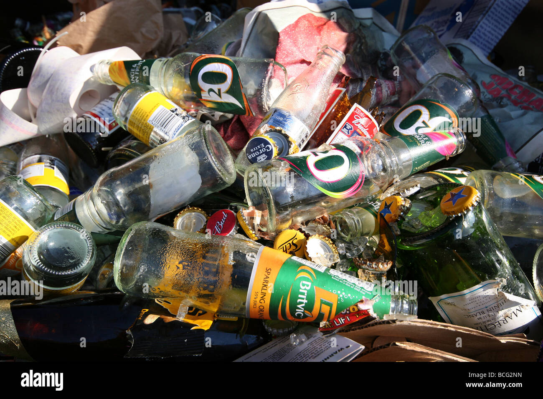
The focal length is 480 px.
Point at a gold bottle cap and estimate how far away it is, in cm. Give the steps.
Pixel: (460, 200)
Opposite edges: (441, 209), (478, 191)
Apparent size = sqrt((478 - 441)**2 + (209 - 191)**2) = 41 px
True size ~ 3.1 cm
Depth = focal length * true size / apparent size = 480 * 3.1 / 41 = 36.3 cm
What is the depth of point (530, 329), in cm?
36.3
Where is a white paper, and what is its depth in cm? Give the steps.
Pixel: (306, 348)
Opposite edges: (235, 360), (363, 345)
Apparent size = sqrt((363 - 235)**2 + (360 - 345)**2) = 129 px
True size ~ 9.3 cm
Depth = focal length * true size / apparent size = 480 * 9.3 / 129 = 34.6 cm
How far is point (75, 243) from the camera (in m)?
0.36
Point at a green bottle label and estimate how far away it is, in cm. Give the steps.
Pixel: (304, 289)
Opposite edges: (249, 283), (390, 300)
Apparent size = sqrt((390 - 249)**2 + (300 - 283)**2) = 142 px
True size ~ 10.3 cm
Depth = focal length * true size / apparent size = 480 * 10.3 / 142 = 34.8 cm
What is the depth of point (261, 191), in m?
0.38
